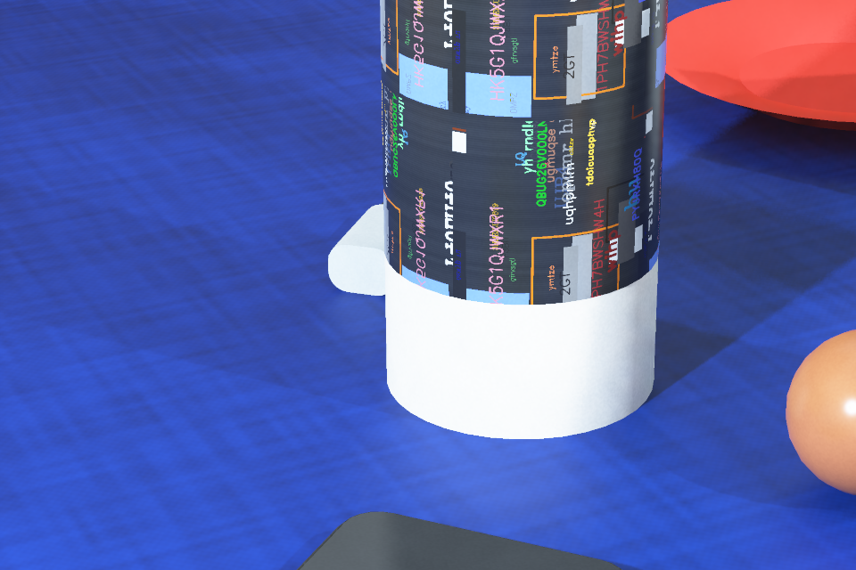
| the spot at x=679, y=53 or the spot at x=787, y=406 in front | The spot at x=787, y=406 |
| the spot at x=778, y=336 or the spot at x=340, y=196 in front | The spot at x=778, y=336 |
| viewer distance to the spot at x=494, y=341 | 602 millimetres |
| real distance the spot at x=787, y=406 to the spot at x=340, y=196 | 237 millimetres |
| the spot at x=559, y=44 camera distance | 568 millimetres |
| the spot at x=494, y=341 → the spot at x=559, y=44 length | 84 millimetres |
